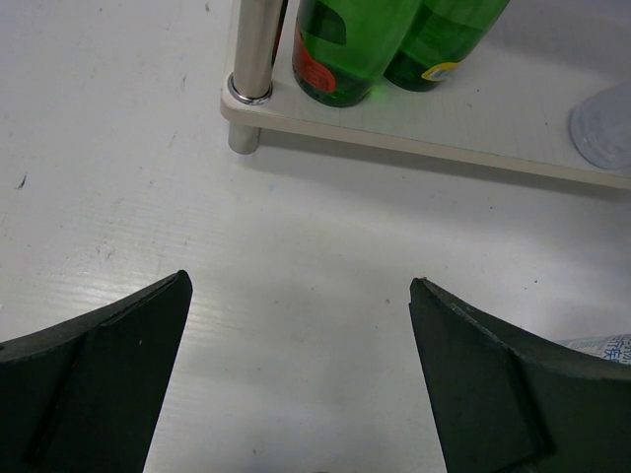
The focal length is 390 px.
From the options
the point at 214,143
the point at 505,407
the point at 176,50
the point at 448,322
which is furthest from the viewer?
the point at 176,50

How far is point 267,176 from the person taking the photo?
314 mm

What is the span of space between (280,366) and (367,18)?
0.729ft

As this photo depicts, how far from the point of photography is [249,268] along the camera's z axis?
0.285 metres

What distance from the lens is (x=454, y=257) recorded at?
332 millimetres

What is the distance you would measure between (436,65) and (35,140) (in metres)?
0.293

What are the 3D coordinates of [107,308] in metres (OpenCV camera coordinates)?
(-0.057, 0.019, 0.105)

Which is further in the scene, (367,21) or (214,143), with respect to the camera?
(214,143)

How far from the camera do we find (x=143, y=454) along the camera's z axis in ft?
0.367

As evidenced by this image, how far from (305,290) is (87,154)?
0.626ft

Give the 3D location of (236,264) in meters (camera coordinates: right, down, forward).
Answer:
(-0.057, 0.019, 0.284)

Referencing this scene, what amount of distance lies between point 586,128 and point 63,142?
1.402 feet

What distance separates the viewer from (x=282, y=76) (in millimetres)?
269

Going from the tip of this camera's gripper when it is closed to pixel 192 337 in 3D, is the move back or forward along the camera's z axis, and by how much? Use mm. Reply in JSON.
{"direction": "forward", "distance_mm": 111}

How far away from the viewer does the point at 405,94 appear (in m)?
0.294

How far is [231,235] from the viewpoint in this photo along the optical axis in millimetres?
290

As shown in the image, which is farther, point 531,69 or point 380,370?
point 531,69

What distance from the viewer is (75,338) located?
0.273 feet

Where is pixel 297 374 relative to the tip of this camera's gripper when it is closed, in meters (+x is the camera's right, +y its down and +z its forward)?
(-0.006, 0.077, 0.119)

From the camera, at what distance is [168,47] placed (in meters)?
0.331

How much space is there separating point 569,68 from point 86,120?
0.423 m

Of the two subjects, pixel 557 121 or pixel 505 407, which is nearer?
pixel 505 407

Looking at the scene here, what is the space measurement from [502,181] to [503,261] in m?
0.084

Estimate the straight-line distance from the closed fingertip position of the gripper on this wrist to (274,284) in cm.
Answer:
14.0

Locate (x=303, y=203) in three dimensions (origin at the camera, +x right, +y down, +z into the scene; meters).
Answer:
(-0.009, -0.029, 0.314)

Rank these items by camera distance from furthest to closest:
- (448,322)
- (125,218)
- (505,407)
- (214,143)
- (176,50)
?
(176,50)
(214,143)
(125,218)
(448,322)
(505,407)

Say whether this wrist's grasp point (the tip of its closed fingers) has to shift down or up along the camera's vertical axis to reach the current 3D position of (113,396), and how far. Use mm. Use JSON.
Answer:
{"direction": "down", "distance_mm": 21}
